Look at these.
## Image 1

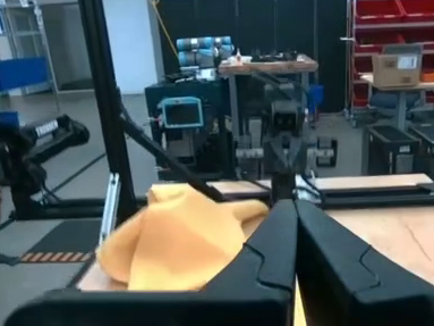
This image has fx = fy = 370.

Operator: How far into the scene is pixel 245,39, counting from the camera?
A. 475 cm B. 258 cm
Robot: A
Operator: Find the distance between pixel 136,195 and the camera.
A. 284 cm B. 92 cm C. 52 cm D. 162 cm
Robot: B
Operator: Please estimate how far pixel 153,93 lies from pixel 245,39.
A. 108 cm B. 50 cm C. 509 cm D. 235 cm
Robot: D
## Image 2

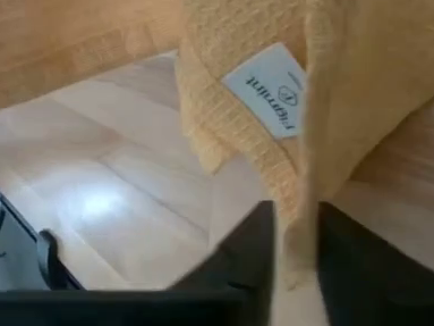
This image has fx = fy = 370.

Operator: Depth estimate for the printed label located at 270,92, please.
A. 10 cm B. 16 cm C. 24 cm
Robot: A
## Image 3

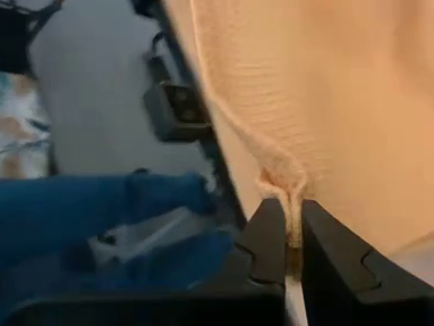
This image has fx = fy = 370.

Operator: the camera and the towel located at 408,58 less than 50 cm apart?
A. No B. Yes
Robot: B
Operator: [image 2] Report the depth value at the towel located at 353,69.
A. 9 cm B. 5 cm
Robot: A
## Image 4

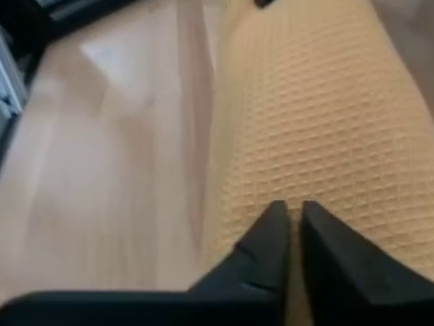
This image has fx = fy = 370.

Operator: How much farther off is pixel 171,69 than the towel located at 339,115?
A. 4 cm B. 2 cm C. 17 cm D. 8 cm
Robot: C
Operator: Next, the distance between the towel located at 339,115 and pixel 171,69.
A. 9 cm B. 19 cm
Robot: B
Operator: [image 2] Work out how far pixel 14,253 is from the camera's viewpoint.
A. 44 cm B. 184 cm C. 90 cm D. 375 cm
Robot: A
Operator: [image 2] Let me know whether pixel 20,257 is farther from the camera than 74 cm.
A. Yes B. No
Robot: B
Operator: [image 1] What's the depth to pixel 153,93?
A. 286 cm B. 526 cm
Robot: A
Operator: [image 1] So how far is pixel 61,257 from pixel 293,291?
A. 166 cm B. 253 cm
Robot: B
